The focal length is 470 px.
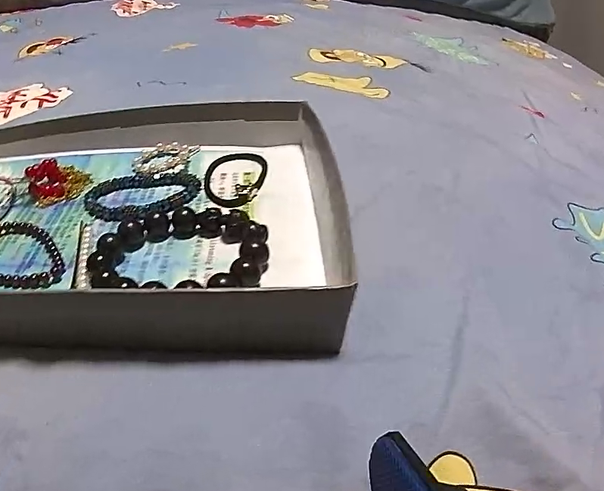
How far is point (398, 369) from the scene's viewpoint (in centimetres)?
17.3

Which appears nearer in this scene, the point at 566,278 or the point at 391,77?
the point at 566,278

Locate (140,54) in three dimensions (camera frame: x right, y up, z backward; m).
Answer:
(-0.199, 0.264, -0.562)

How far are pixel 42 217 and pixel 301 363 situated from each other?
7.45 inches

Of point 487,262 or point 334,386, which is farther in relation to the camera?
point 487,262

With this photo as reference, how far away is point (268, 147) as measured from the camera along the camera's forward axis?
12.71 inches

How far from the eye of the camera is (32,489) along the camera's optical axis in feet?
0.42

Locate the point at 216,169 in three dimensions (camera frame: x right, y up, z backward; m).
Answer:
(-0.054, 0.049, -0.294)

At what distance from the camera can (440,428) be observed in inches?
6.15

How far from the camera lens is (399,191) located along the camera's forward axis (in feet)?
0.97

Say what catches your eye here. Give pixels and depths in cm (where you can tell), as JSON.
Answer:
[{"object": "big black bead bracelet", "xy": [184, 255]}, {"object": "shallow grey tray", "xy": [77, 315], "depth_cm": 16.0}, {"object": "black hair tie", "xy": [237, 172]}]

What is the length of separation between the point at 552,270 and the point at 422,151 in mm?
141

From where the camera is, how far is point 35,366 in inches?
6.47

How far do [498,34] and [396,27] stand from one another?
0.32 metres

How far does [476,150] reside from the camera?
0.36 meters

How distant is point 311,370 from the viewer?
6.75 inches

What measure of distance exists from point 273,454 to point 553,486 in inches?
4.50

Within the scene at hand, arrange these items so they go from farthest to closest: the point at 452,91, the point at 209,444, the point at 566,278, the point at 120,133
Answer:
the point at 452,91 > the point at 120,133 > the point at 566,278 > the point at 209,444
